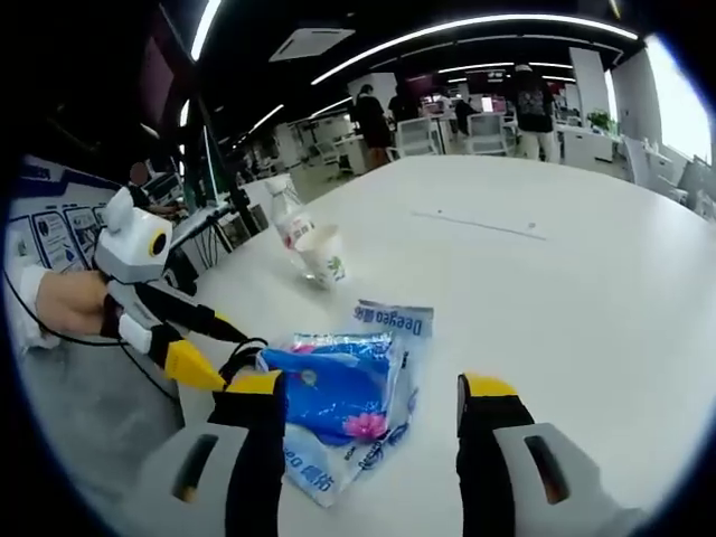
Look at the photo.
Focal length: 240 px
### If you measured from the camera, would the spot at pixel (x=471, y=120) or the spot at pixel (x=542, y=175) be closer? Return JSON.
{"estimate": "spot at pixel (x=542, y=175)"}

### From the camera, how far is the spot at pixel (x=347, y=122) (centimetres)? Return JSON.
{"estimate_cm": 473.8}

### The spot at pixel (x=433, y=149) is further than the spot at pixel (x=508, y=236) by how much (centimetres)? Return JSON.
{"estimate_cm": 227.4}

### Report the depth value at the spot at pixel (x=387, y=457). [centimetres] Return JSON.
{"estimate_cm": 15.0}

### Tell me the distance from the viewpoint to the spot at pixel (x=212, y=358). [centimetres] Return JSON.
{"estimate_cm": 29.5}

